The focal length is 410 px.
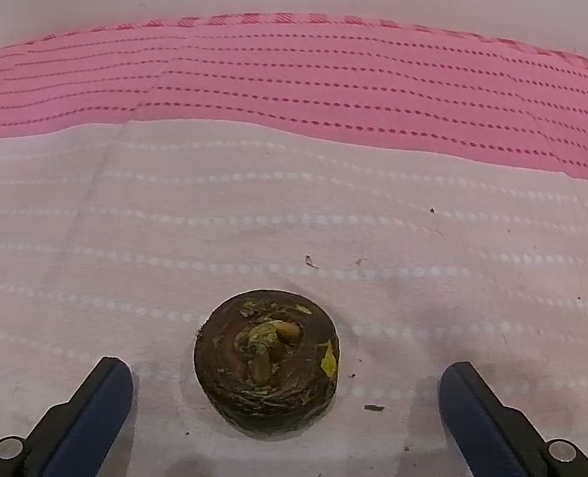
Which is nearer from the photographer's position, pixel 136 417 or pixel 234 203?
pixel 136 417

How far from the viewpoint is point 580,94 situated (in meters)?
0.225

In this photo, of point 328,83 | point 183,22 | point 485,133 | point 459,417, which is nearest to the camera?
point 459,417

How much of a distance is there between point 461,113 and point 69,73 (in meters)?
0.252

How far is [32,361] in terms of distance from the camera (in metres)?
0.110

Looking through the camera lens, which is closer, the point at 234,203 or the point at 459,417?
the point at 459,417

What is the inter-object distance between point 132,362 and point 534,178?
0.624ft

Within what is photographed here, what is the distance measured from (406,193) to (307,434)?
0.103 meters

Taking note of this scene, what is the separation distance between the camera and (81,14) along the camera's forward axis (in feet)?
0.898

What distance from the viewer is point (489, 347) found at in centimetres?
11.9

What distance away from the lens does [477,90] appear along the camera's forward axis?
219mm

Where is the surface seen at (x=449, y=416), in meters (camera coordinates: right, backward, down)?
(0.043, -0.098, 0.048)

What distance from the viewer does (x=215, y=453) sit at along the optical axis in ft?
0.321

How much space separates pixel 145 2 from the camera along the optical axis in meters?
0.272

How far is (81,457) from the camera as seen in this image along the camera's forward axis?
0.071 metres

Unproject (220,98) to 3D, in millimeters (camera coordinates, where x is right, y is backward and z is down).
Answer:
(-38, -202, -74)

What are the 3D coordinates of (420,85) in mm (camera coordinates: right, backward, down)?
(74, -218, -90)

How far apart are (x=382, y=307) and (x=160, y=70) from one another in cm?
19.1

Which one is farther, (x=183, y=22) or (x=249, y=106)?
(x=183, y=22)

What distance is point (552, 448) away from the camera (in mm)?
63

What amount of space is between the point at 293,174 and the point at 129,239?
0.070 meters

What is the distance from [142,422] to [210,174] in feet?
0.331

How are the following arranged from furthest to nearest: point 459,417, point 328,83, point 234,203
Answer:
point 328,83 > point 234,203 > point 459,417
